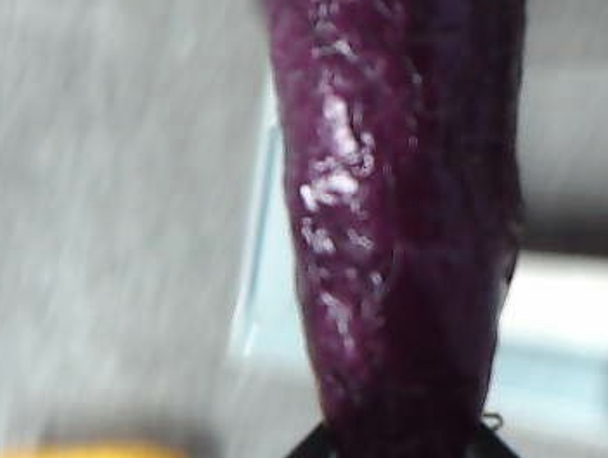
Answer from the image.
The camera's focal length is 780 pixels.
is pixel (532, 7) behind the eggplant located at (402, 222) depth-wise yes
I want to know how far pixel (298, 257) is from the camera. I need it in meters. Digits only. 0.109
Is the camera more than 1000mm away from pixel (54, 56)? no
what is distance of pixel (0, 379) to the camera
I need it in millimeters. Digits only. 444
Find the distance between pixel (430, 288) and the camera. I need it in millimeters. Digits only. 102
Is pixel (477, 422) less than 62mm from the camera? no
